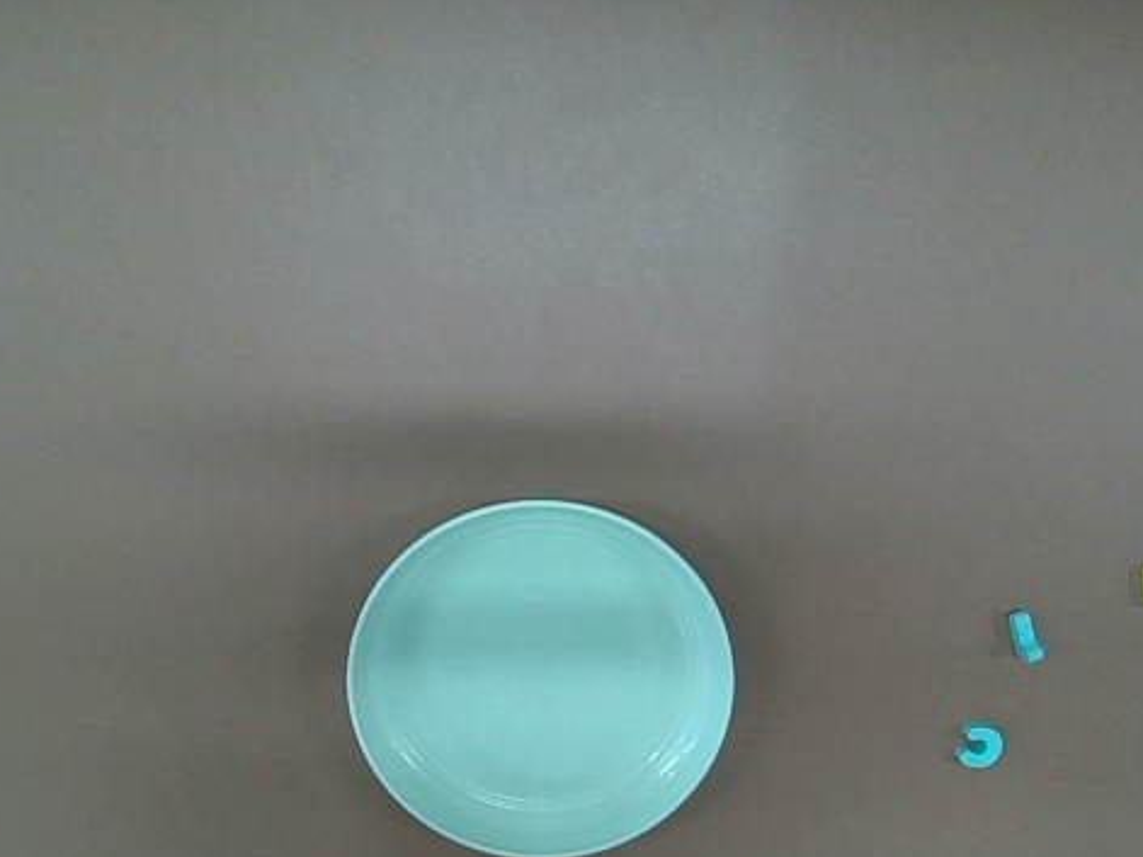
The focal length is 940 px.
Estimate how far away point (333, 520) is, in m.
0.48
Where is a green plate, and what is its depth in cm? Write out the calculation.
Location: (539, 654)
Endpoints: (410, 548), (670, 809)
Apparent span = sqrt((670 - 410)^2 + (809 - 548)^2) = 368 px
Actual span: about 19.5 cm
Depth = focal length * actual span / apparent span = 940 * 19.5 / 368 = 49.8 cm
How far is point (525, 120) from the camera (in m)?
0.44
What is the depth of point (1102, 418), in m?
0.47
